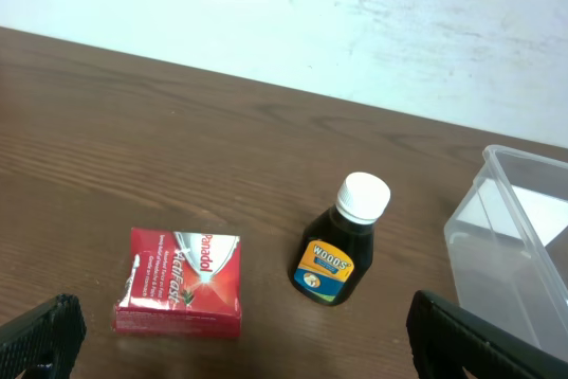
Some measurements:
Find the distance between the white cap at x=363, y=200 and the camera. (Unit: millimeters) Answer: 215 mm
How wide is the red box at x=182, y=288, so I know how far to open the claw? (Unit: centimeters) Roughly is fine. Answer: 8 cm
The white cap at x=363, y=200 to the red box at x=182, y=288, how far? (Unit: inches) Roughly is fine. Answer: 5 in
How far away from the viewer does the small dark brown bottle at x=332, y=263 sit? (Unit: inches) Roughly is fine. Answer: 10 in
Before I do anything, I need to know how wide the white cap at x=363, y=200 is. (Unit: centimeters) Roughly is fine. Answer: 3 cm
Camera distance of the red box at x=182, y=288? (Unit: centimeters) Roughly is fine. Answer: 23 cm
